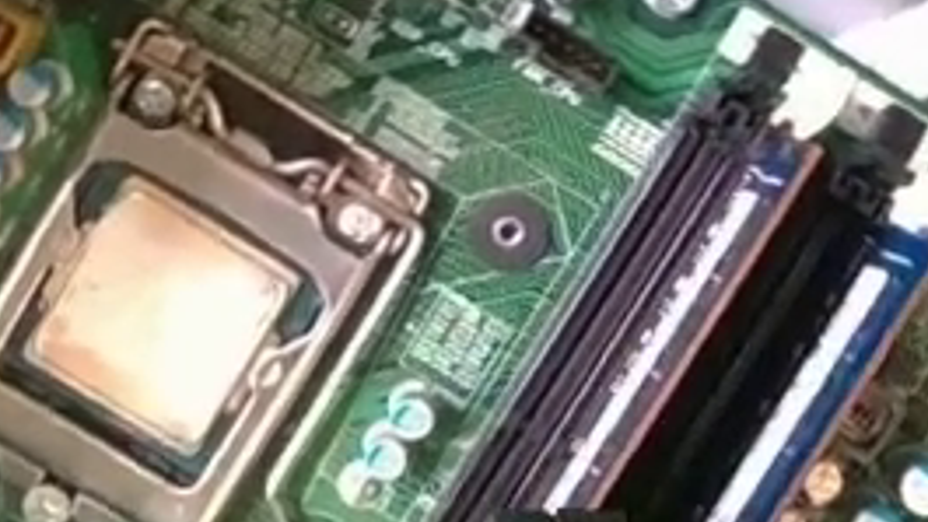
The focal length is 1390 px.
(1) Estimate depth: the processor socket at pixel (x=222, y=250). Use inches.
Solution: Its depth is about 8.1 in.
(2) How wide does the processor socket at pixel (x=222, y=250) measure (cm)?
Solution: About 5.1 cm across.
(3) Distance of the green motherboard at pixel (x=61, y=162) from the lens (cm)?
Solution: Looks like 20.6 cm.
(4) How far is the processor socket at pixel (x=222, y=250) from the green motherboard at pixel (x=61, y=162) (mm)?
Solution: Around 27 mm, point to point.
